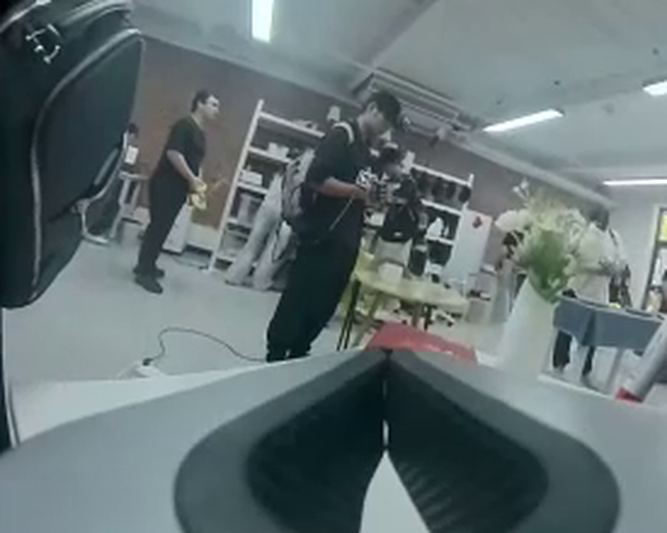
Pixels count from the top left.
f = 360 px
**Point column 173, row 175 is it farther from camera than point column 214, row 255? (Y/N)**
N

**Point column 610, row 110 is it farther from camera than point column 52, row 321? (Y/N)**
Y

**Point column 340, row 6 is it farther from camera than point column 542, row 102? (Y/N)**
N

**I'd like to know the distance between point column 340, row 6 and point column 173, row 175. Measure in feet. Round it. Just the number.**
7

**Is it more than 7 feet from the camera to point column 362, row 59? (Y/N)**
Y

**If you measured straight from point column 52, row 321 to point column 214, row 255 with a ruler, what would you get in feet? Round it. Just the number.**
7

